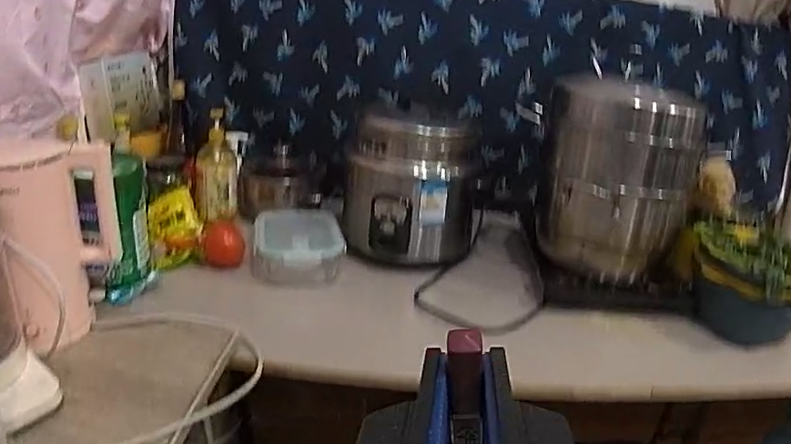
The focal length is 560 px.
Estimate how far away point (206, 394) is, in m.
0.56
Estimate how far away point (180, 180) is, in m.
0.95
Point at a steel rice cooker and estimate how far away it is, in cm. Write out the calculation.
Pixel: (413, 195)
Endpoints: (403, 267), (418, 113)
Apparent size = sqrt((418 - 403)^2 + (267 - 113)^2) = 155 px
Actual size ≈ 26.7 cm
Distance from the camera = focal length * actual size / apparent size = 560 * 26.7 / 155 = 96.5 cm
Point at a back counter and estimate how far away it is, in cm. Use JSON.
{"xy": [554, 345], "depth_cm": 81.0}
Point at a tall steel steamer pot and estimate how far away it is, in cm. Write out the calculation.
Pixel: (623, 182)
Endpoints: (612, 283), (633, 82)
Apparent size = sqrt((633 - 612)^2 + (283 - 82)^2) = 202 px
Actual size ≈ 33.7 cm
Distance from the camera = focal length * actual size / apparent size = 560 * 33.7 / 202 = 93.4 cm
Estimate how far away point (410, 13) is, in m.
1.11
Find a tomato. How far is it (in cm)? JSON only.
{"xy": [224, 244], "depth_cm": 89.2}
